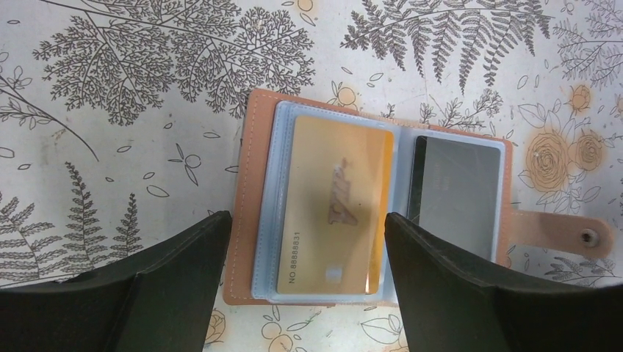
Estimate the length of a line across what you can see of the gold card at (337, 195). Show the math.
Real span ≈ 8.5 cm
Edges: (327, 293), (345, 123)
Span in the image = √((345 - 327)² + (293 - 123)²) = 171 px
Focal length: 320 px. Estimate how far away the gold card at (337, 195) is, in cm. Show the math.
Distance = focal length · real span / span in the image = 320 · 8.5 / 171 = 15.9 cm
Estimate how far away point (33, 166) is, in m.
0.13
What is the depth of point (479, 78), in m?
0.20
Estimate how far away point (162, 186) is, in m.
0.14
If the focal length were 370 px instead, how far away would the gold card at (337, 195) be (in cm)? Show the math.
Distance = focal length · real span / span in the image = 370 · 8.5 / 171 = 18.4 cm
